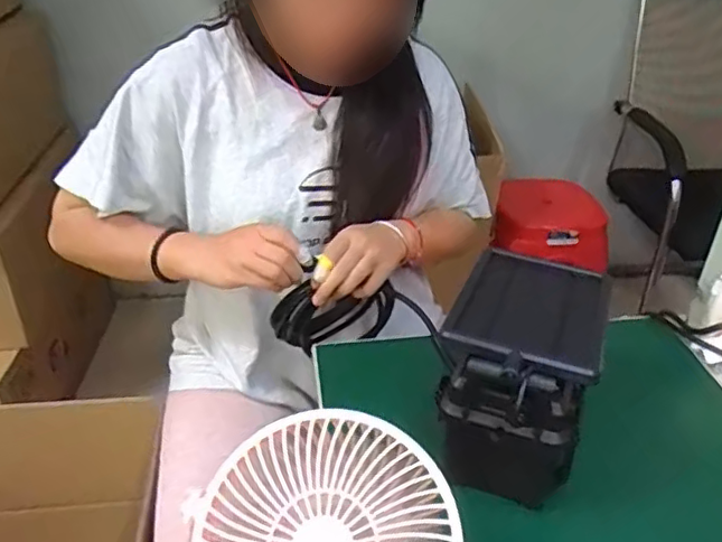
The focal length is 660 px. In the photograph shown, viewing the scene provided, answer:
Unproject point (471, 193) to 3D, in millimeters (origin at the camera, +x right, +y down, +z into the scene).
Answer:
(153, -107, 898)

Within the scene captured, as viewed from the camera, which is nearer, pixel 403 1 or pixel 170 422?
pixel 403 1

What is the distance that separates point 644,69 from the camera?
1723mm

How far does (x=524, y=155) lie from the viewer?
1.886 m

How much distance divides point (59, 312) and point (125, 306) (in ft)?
1.517

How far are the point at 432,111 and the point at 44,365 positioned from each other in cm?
101.8

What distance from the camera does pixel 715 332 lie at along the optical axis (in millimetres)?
664

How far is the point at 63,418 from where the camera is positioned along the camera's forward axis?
0.994 metres

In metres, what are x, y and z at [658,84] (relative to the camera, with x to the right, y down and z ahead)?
(0.805, -0.504, 1.736)

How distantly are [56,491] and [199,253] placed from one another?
59.4cm

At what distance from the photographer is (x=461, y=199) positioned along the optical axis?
2.936 ft

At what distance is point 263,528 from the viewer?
0.375 meters

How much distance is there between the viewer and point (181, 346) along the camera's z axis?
915 millimetres

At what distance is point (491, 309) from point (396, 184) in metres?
0.290

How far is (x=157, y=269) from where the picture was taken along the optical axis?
73.4 centimetres

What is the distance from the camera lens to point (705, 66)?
1.698 m

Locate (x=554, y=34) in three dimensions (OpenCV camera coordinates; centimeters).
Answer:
(49.1, -60.0, 164.3)

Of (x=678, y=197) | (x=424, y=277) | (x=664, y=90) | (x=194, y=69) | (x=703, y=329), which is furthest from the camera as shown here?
(x=664, y=90)

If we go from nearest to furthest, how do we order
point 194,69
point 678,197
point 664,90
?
point 194,69, point 678,197, point 664,90

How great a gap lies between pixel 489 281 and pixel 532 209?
1.098 meters

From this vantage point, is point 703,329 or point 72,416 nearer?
point 703,329

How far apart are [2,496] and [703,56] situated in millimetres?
1835

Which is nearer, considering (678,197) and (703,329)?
(703,329)
